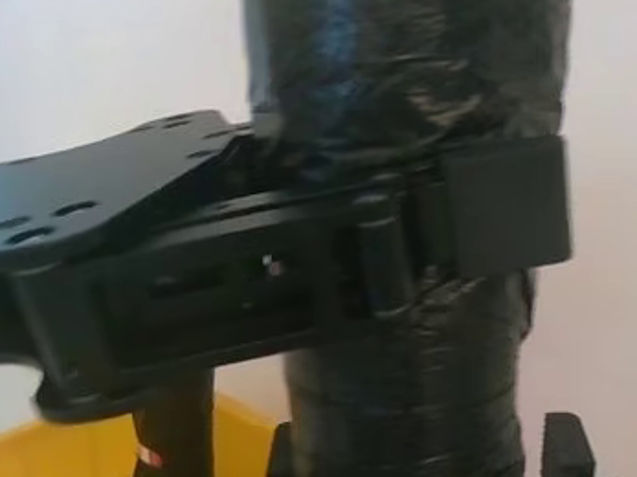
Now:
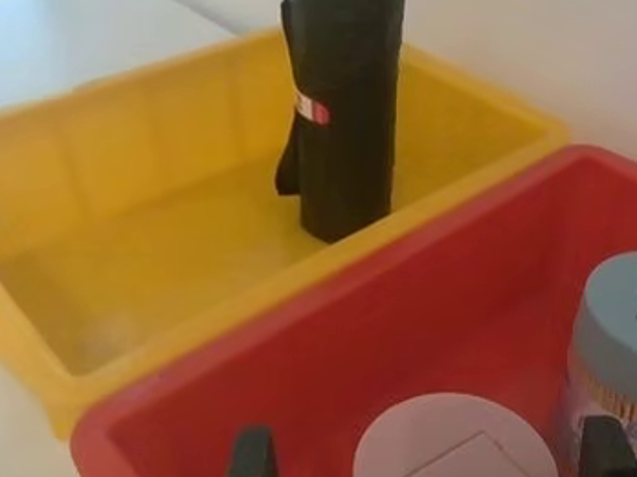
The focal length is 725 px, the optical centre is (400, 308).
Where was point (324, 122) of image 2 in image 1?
[158, 465]
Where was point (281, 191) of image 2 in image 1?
out of view
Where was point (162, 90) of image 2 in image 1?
[33, 445]
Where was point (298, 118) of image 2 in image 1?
[139, 462]
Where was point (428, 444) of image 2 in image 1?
out of view
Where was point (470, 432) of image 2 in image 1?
out of view
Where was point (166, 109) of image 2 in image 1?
[35, 458]
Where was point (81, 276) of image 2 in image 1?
out of view
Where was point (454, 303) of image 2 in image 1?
out of view
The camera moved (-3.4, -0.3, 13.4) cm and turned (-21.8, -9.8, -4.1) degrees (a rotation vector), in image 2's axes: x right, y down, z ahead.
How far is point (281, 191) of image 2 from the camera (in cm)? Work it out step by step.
Match in image 1: out of view, so can't triangulate
Depth ≈ 36.1 cm
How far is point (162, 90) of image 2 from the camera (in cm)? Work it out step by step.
Match in image 1: (33, 445)
Lens distortion: small
With the camera's turn undone = (33, 445) rotated by (21.8, 9.8, 4.1) degrees = (178, 145)
Disparity in y = 145 - 90 = 55 px
Pixels from centre = 145 - 308 = -163 px
Depth = (focal length × move down - pixels from centre × move ahead) / disparity = (725 × (-0.3) - (-163) × 13.4) / 55 = (-217.5 - (-2184.2)) / 55 = 1966.7 / 55 = 35.8 cm
